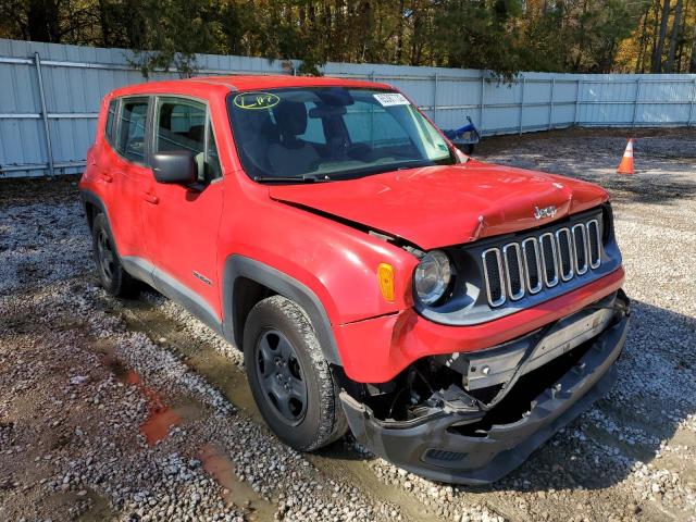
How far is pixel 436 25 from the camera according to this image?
2162 cm

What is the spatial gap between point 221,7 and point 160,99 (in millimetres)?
12580

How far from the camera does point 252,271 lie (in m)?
3.01

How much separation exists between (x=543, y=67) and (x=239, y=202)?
2898 cm

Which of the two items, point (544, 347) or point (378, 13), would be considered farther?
point (378, 13)

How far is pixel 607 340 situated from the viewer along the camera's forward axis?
124 inches

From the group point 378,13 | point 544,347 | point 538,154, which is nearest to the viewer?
point 544,347

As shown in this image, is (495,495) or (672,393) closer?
(495,495)

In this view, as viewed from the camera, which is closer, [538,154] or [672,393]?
[672,393]

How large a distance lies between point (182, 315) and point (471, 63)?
65.4 feet

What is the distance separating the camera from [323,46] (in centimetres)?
1925

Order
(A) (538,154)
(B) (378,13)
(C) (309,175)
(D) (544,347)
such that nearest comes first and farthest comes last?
(D) (544,347) < (C) (309,175) < (A) (538,154) < (B) (378,13)

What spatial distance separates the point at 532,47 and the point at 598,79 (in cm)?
500

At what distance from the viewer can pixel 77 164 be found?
1196 centimetres

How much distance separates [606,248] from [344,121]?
1811 mm

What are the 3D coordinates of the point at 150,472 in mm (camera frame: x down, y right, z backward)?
(1086, -1014, -2994)

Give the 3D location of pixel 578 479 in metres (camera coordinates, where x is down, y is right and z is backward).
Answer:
(1.10, 1.16, -2.95)

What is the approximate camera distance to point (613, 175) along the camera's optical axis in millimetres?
13016

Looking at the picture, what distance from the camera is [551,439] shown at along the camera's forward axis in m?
3.25

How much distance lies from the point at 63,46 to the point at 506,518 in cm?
1189

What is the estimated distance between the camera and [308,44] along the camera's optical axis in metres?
16.7

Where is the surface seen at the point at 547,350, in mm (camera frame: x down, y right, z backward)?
(413, 918, -2682)

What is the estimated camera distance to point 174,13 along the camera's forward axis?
12.1 m
